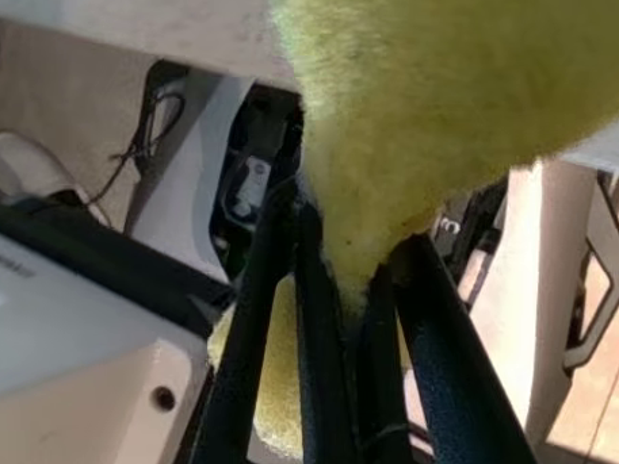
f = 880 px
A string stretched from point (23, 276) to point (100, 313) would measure 4.3 cm.
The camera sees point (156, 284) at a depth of 40.9 cm.
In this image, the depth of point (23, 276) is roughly 38.8 cm.
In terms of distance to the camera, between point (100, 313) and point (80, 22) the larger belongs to point (100, 313).
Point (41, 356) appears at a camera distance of 32.8 cm.
